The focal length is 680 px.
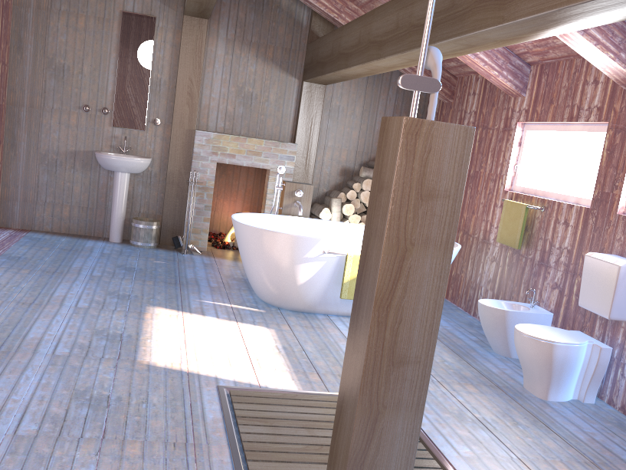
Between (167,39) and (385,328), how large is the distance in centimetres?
572

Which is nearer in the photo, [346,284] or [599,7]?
[599,7]

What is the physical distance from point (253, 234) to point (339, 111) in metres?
3.01

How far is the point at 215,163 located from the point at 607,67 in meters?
4.19

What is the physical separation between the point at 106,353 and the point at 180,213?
3.76m

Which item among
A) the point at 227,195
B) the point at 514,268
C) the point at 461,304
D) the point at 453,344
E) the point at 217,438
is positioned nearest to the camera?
the point at 217,438

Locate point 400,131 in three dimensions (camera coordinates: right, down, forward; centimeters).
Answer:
(29, -35, 231)

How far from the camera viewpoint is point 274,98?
299 inches

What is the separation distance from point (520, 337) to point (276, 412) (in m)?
1.69

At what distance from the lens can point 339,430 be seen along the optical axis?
2596mm

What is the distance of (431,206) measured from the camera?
2.35m

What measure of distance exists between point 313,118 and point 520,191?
2697 mm

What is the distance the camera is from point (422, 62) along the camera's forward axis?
100 inches

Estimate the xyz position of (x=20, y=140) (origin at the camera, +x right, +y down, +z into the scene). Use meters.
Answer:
(-3.09, -1.00, 7.11)

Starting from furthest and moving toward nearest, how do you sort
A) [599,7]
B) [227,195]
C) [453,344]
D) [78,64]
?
[227,195]
[78,64]
[453,344]
[599,7]

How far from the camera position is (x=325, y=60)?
21.6 feet

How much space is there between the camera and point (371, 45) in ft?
16.8

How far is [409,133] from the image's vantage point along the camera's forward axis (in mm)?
2297

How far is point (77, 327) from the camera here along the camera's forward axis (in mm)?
4246

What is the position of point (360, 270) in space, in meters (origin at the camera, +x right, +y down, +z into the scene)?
(0.18, 0.13, 2.57)

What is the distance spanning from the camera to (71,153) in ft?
23.7

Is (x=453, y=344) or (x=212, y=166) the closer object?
(x=453, y=344)

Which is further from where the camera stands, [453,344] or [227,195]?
[227,195]
